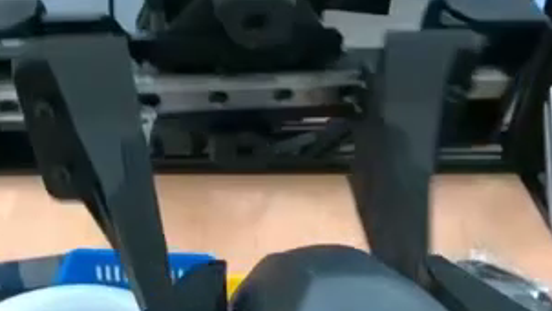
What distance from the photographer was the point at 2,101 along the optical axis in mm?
169

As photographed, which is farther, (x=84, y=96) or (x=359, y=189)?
(x=359, y=189)

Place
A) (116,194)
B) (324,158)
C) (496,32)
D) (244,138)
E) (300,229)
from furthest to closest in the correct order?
1. (324,158)
2. (300,229)
3. (244,138)
4. (496,32)
5. (116,194)

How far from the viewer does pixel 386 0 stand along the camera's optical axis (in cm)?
92.4

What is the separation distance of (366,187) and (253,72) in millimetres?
49

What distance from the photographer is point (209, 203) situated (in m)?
0.576

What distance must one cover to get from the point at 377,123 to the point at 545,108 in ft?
1.519

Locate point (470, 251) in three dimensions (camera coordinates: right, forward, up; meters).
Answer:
(0.175, 0.531, -0.087)

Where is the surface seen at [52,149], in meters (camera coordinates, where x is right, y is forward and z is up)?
(-0.062, 0.164, 0.002)

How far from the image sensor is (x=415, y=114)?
161 millimetres

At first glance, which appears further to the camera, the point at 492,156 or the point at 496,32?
the point at 492,156

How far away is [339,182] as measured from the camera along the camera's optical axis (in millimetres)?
609

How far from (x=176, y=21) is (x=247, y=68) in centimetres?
2.5

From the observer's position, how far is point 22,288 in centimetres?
46.8

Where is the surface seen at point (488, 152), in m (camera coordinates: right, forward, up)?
(0.227, 0.632, 0.003)

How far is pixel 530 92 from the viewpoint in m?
0.572

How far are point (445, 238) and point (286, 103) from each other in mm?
404

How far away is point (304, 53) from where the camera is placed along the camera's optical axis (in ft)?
0.599

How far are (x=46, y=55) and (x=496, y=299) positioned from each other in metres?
0.116

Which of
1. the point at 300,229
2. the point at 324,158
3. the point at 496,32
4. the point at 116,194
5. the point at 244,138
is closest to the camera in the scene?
the point at 116,194

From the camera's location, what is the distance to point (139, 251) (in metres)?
0.132

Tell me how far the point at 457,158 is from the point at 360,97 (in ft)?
1.533

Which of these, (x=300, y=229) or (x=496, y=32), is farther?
(x=300, y=229)
